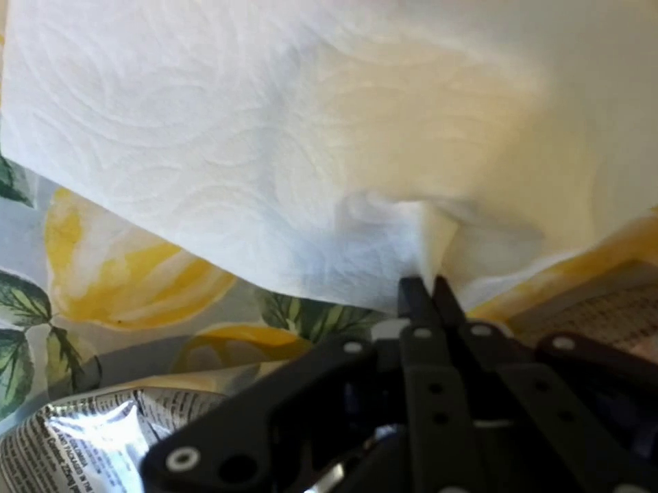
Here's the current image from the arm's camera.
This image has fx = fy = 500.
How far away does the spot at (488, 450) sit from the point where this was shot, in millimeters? 87 millimetres
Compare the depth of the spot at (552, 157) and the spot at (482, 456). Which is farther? the spot at (552, 157)
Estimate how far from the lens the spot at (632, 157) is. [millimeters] 164 millimetres
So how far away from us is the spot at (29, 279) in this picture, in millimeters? 197 millimetres
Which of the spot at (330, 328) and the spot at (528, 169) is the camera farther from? the spot at (330, 328)
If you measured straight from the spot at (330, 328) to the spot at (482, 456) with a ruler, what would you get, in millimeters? 123 millimetres
